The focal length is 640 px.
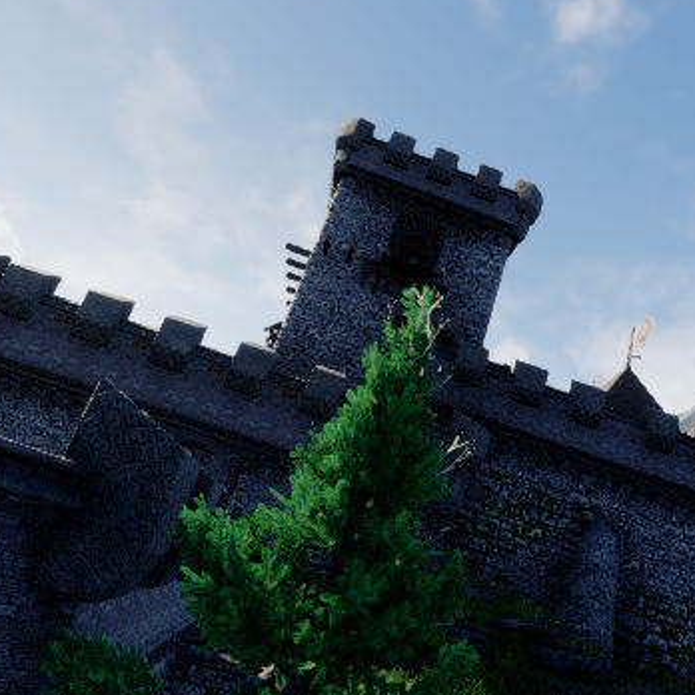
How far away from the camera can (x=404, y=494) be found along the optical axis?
6996 millimetres

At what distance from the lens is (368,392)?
7.44 meters

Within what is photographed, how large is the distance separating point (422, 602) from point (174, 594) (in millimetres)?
9707

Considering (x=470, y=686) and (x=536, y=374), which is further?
(x=536, y=374)

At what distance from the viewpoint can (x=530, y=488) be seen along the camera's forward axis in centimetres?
2860

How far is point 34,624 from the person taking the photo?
7.18 metres

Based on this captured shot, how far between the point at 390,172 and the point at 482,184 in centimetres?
503

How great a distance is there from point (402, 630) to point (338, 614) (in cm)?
72

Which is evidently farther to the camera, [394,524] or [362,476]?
[362,476]

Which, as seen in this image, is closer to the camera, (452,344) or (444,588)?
(444,588)

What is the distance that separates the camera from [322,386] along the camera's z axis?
25388mm

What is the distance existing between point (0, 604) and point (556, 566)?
25438 mm

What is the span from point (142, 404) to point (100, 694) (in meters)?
19.9

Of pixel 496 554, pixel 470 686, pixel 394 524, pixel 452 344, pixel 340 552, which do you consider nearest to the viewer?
pixel 394 524

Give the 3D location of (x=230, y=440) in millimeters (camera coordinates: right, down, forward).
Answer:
(-4290, 3578, 25067)

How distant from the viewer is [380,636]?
19.5 ft

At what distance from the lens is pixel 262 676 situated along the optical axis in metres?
7.41

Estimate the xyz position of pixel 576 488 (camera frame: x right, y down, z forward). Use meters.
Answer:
(10.82, 6.62, 28.77)

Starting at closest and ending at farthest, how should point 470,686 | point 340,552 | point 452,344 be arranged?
point 340,552, point 470,686, point 452,344

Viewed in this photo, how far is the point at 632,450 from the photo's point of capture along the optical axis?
29.0m

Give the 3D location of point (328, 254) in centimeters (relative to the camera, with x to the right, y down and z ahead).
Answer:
(-77, -474, 3326)

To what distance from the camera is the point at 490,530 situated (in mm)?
27896

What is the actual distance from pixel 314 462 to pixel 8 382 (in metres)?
21.7
